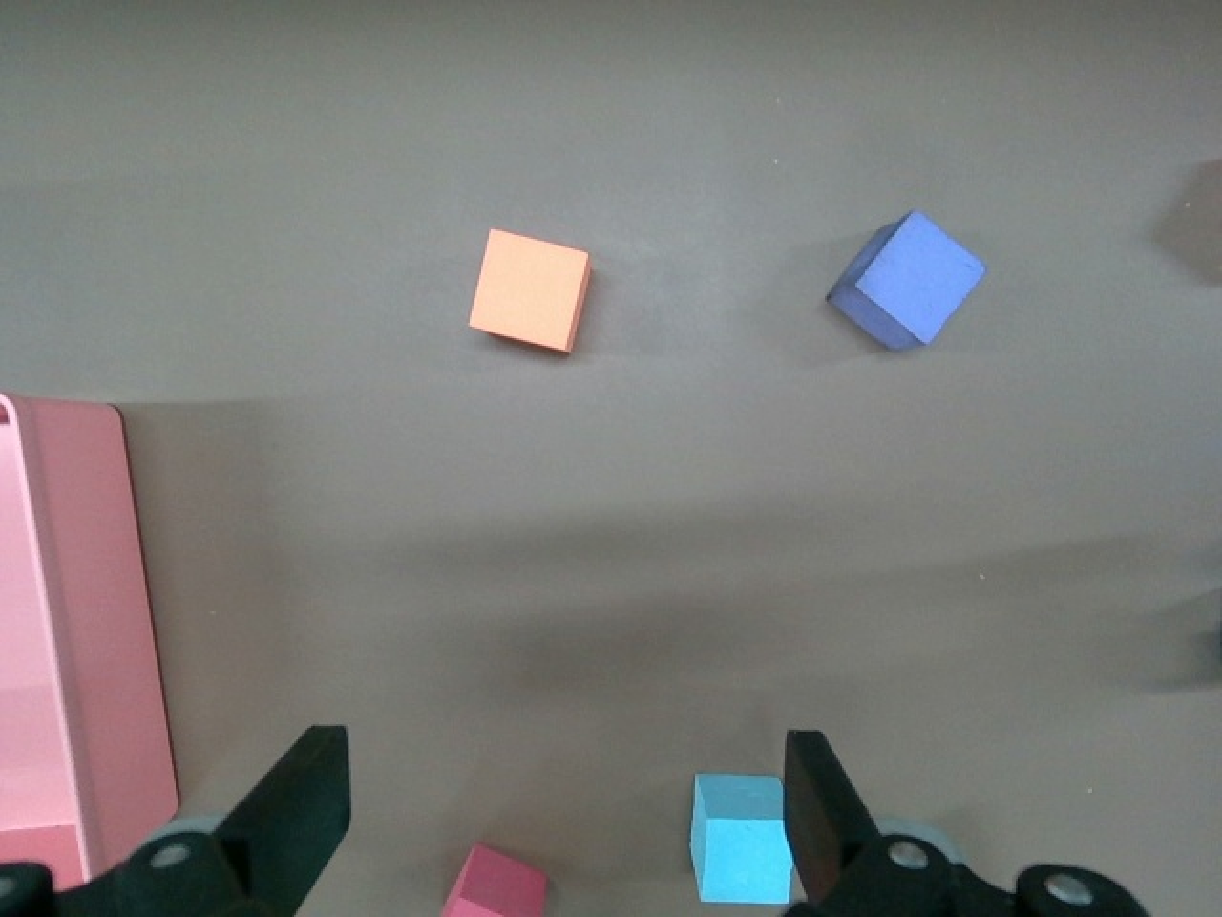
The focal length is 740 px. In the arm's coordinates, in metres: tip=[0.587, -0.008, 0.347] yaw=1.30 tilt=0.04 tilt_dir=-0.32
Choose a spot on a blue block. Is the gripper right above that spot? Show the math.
Blue block: pixel (913, 276)
Where the gripper would land: (603, 491)
Gap right in the picture ≈ 0.189 m
Gap up in the picture ≈ 0.135 m
Picture right, in the arm's axes = (cos(yaw), sin(yaw)) = (cos(1.30), sin(1.30)) = (0.267, 0.964)
Picture up, in the arm's axes = (-sin(yaw), cos(yaw)) = (-0.964, 0.267)
Move = gap right * picture right + gap up * picture up = 0.189 * (0.267, 0.964) + 0.135 * (-0.964, 0.267) = (-0.080, 0.218) m
Target = tip + move = (0.587, -0.008) + (-0.080, 0.218) = (0.507, 0.210) m
Length of the move = sqrt((-0.080)^2 + 0.218^2) = 0.232 m
Lined up (within 0.02 m)? 0.232 >= 0.02, so no
